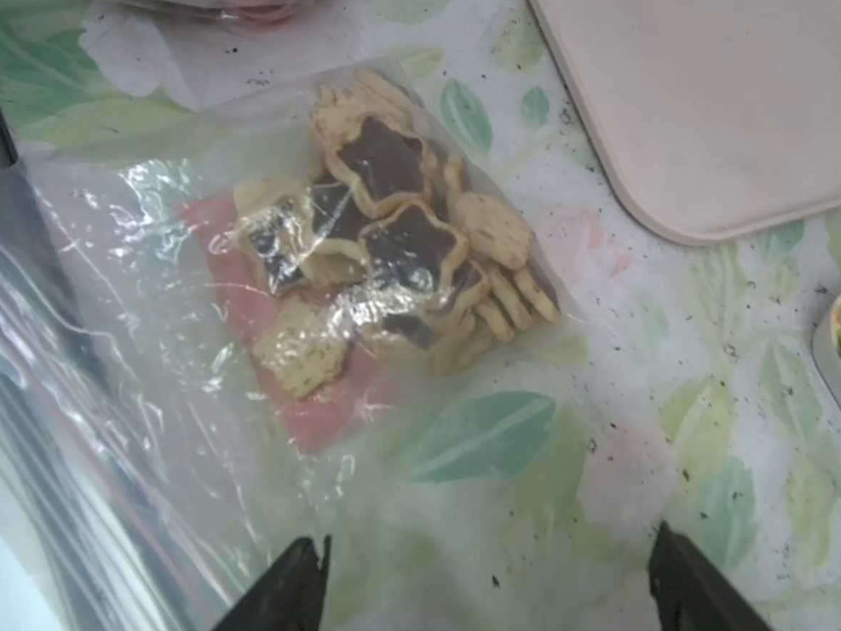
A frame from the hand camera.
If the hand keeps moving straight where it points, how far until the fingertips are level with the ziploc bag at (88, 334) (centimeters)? around 6.1 cm
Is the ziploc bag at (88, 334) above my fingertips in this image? yep
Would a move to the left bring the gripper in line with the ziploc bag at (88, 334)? yep
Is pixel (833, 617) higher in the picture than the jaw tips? nope
